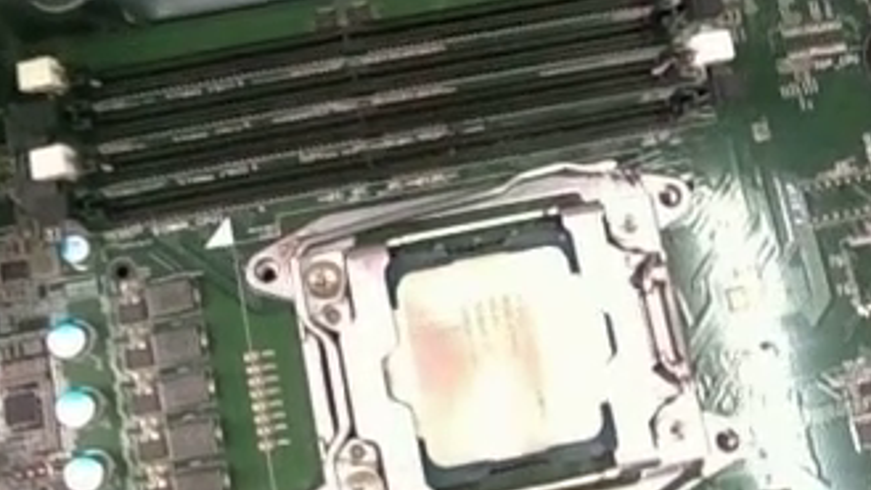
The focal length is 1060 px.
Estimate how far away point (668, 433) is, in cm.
22.8
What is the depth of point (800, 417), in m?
0.235
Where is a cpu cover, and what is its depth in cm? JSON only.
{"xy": [340, 329], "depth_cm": 23.2}
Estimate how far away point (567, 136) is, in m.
0.243
